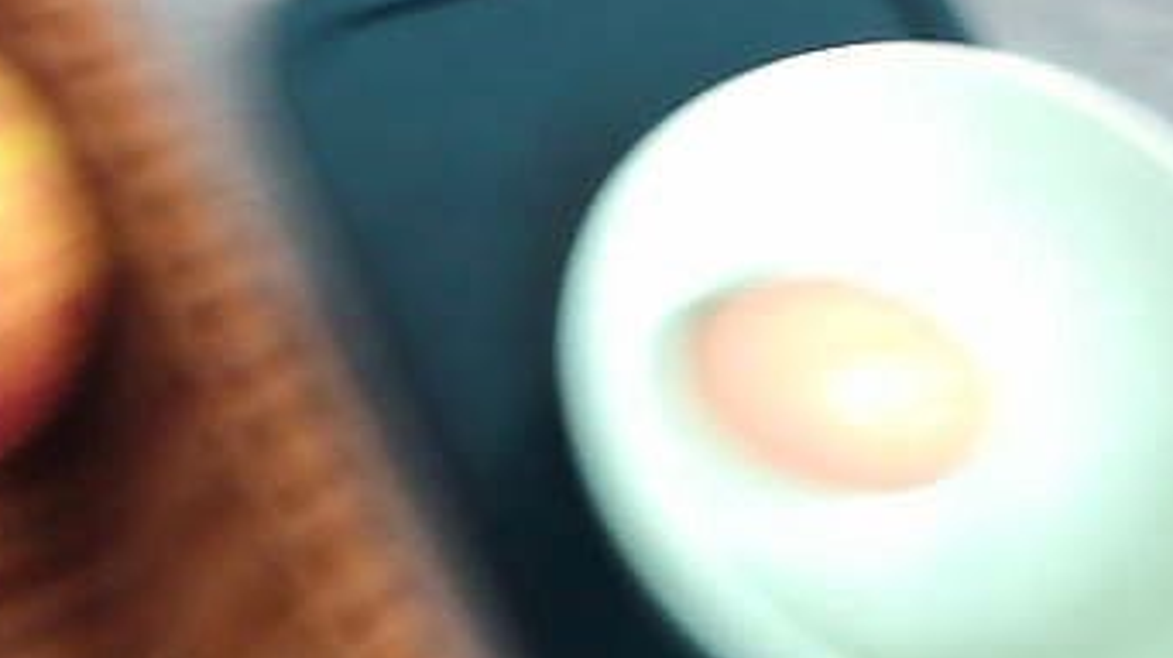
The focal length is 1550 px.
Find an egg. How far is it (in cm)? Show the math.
Position in the image: (828, 378)
Edge pixels: (688, 356), (990, 416)
Size in pixels = √((990 − 688)² + (416 − 356)²) = 308 px
True size ≈ 6.7 cm
Distance from the camera = focal length × true size / size in pixels = 1550 × 6.7 / 308 = 33.7 cm
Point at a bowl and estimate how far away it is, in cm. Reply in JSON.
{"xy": [1047, 608], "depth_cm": 30.2}
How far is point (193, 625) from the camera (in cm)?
27.6
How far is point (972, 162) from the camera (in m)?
0.32
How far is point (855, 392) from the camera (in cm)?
32.4
